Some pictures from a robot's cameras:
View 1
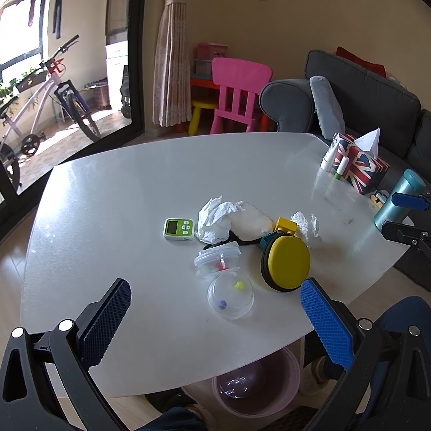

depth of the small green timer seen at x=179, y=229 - 31.1 centimeters.
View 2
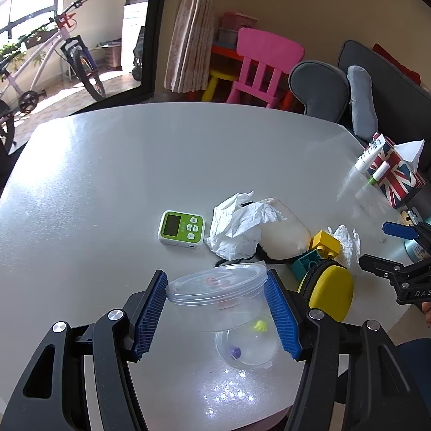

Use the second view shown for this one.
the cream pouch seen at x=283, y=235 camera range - 22.2 centimeters.
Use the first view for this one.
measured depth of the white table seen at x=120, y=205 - 34.5 centimeters.
